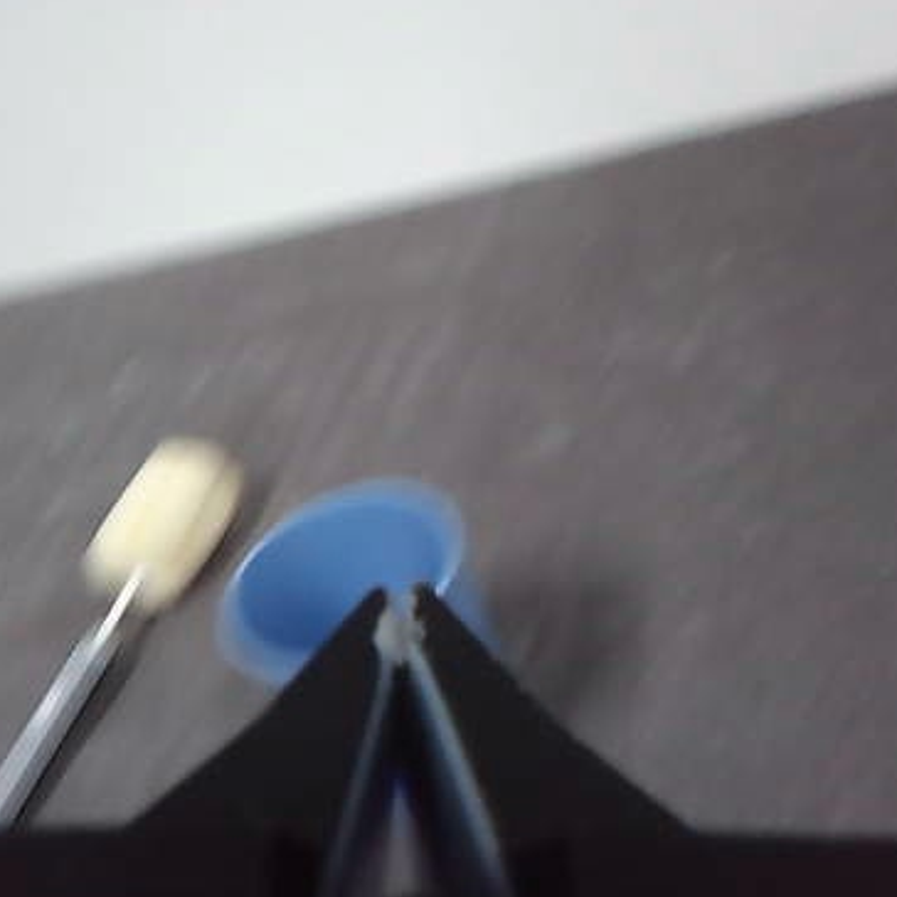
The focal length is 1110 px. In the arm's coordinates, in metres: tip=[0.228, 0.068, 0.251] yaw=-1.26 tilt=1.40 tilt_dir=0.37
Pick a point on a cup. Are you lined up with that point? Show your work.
Cup: at (338, 575)
Going straight down, the gripper lands: below the picture
Gap right in the picture ≈ -0.075 m
Gap up in the picture ≈ 0.213 m
Picture right, in the arm's axes = (cos(yaw), sin(yaw)) = (cos(-1.26), sin(-1.26)) = (0.306, -0.952)
Picture up, in the arm's axes = (-sin(yaw), cos(yaw)) = (0.952, 0.306)
Move = gap right × picture right + gap up × picture up = -0.075 × (0.306, -0.952) + 0.213 × (0.952, 0.306) = (0.180, 0.137) m
Goal = tip + move = (0.228, 0.068) + (0.180, 0.137) = (0.408, 0.205) m
Distance to move = √(0.180² + 0.137²) = 0.226 m
Lined up (within 0.02 m)? 0.226 ≥ 0.02, so no
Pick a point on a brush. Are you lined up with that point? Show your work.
Brush: at (126, 597)
Going straight down, the gripper lands: below the picture
Gap right in the picture ≈ -0.212 m
Gap up in the picture ≈ 0.314 m
Picture right, in the arm's axes = (cos(yaw), sin(yaw)) = (cos(-1.26), sin(-1.26)) = (0.306, -0.952)
Picture up, in the arm's axes = (-sin(yaw), cos(yaw)) = (0.952, 0.306)
Move = gap right × picture right + gap up × picture up = -0.212 × (0.306, -0.952) + 0.314 × (0.952, 0.306) = (0.234, 0.298) m
Goal = tip + move = (0.228, 0.068) + (0.234, 0.298) = (0.462, 0.366) m
Distance to move = √(0.234² + 0.298²) = 0.379 m
Lined up (within 0.02 m)? 0.379 ≥ 0.02, so no
